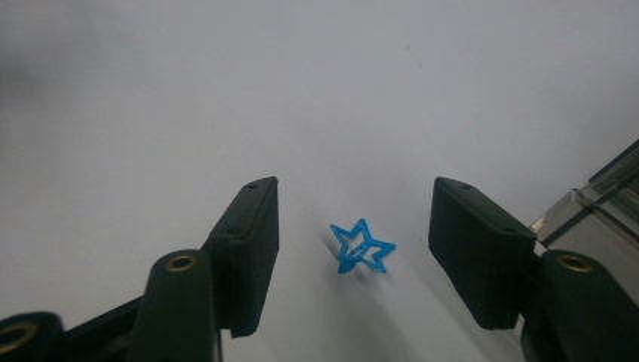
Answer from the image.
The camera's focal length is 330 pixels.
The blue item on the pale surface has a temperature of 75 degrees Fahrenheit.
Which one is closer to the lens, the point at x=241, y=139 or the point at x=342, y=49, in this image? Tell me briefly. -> It's the point at x=241, y=139.
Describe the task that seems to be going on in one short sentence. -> The gripper appears to be lining up to pick up a small blue star.
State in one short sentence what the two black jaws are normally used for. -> They are used to grasp and hold objects by closing on them from both sides.
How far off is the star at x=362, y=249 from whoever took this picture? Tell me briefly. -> I'd say 146 mm.
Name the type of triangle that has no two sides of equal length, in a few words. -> A scalene triangle
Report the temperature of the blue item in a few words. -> 75 degrees Fahrenheit
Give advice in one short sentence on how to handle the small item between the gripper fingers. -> Close the fingers gently and low to the surface, since it is small and thin.
